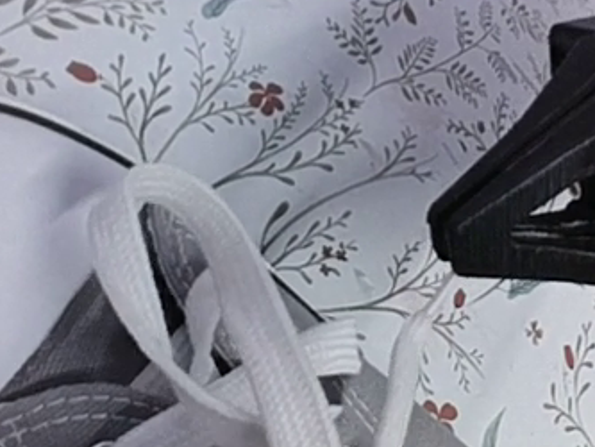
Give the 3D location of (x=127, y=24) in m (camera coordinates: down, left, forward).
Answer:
(-0.062, 0.054, 0.179)

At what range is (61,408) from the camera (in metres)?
0.092

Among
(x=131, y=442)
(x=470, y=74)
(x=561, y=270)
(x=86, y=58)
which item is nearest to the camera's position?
(x=131, y=442)

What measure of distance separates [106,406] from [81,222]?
0.034 metres

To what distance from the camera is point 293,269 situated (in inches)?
7.20

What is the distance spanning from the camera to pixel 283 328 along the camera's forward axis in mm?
92

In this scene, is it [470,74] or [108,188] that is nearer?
[108,188]

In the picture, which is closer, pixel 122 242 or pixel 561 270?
pixel 122 242

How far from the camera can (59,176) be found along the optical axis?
0.362 ft

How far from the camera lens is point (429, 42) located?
0.263 metres

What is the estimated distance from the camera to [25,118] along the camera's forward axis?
0.374ft

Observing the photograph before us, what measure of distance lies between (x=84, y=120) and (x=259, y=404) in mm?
108

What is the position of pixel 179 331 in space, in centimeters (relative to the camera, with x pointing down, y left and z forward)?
(2.0, 2.1, 10.8)

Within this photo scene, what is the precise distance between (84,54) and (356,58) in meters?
0.108

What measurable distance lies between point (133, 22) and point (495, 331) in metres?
0.170

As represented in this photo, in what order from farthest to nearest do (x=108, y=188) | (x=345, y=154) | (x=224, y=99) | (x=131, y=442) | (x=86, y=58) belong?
1. (x=345, y=154)
2. (x=224, y=99)
3. (x=86, y=58)
4. (x=108, y=188)
5. (x=131, y=442)

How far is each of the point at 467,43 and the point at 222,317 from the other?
0.230 meters

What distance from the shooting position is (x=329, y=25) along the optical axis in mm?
230

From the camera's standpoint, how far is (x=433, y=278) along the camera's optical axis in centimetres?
21.3

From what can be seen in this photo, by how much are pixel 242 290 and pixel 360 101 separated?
0.466 ft

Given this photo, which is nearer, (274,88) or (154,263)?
(154,263)

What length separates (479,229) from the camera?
130 millimetres

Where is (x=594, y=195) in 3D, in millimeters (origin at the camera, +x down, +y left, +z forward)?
(-7, -79, 150)
